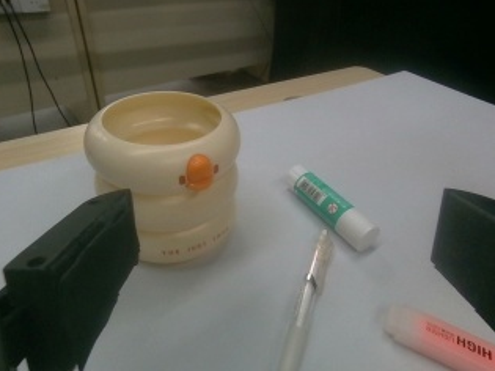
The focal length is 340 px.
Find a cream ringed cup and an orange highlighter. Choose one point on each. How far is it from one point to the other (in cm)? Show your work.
Cream ringed cup: pixel (164, 175), depth: about 19.9 cm
Orange highlighter: pixel (456, 346), depth: about 20.2 cm
Gap across the image: about 20.1 cm
Depth gap = 20.2 - 19.9 = 0.3 cm
Distance = sqrt(gap across the image^2 + depth gap^2) = sqrt(20.1^2 + 0.3^2) = 20.1 cm
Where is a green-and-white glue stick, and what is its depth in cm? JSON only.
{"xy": [332, 208], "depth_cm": 28.4}
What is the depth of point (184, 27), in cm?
151.8
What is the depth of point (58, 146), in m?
0.405
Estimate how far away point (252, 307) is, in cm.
23.0
